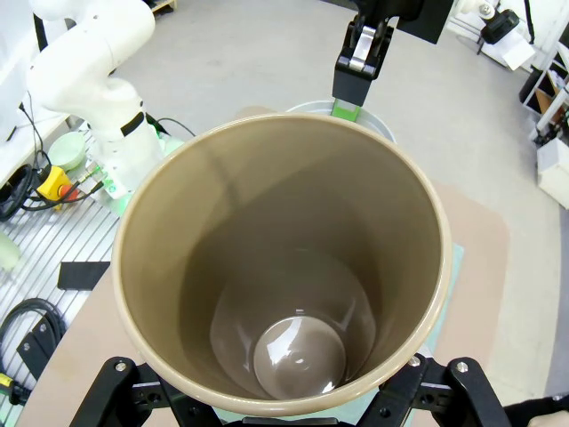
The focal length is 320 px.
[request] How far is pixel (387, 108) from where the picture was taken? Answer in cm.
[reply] 198.2cm, roughly.
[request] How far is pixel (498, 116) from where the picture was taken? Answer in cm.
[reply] 209.8cm, roughly.
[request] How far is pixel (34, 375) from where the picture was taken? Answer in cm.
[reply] 43.9cm, roughly.
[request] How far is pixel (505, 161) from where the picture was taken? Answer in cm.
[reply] 184.7cm, roughly.
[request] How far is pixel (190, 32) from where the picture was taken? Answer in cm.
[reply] 235.7cm, roughly.
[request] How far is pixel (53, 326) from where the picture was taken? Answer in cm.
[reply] 49.6cm, roughly.
